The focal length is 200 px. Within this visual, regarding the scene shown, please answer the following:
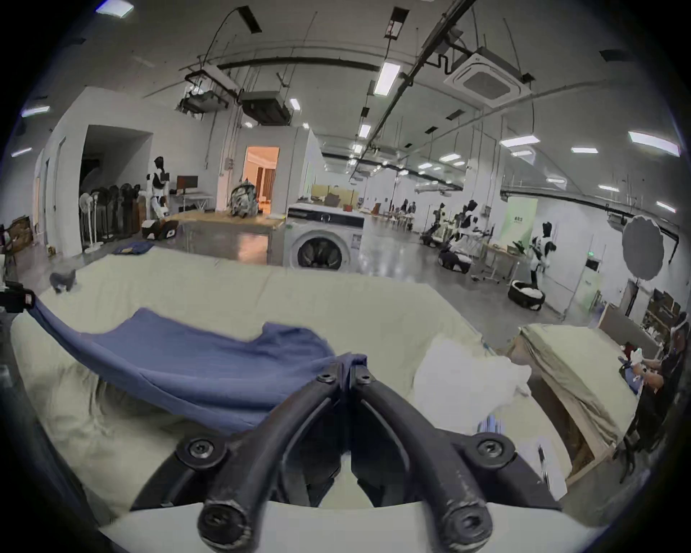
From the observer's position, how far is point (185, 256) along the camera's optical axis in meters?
0.908

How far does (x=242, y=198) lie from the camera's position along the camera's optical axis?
52.38 inches

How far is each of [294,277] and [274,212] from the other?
19.213ft

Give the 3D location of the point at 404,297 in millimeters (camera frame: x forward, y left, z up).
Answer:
(898, -267, -94)

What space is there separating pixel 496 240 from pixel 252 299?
564.5 cm

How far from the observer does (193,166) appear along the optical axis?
13.971ft

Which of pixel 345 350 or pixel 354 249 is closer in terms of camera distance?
pixel 345 350

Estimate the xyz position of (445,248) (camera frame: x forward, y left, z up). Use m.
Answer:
(4.072, -2.173, 0.615)

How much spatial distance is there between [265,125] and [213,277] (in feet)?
21.804

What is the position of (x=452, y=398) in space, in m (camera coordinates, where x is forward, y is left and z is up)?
(0.374, -0.245, -0.279)

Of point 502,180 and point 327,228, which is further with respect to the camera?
point 502,180

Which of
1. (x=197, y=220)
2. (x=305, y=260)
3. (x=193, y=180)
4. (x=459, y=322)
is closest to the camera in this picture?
(x=459, y=322)

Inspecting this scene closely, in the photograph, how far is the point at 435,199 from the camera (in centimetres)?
689.0

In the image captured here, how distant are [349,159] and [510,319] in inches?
292.99

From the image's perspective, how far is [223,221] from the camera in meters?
1.216

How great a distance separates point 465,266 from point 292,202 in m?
5.133

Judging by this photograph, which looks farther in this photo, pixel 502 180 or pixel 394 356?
pixel 502 180

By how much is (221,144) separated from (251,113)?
4.213 feet

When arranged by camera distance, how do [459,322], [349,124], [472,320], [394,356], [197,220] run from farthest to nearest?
[349,124] → [472,320] → [197,220] → [459,322] → [394,356]

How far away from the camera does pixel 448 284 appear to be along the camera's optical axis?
3.153 metres

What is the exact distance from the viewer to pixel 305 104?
5828 mm

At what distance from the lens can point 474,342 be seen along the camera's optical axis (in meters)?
0.623

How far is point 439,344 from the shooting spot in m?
0.583
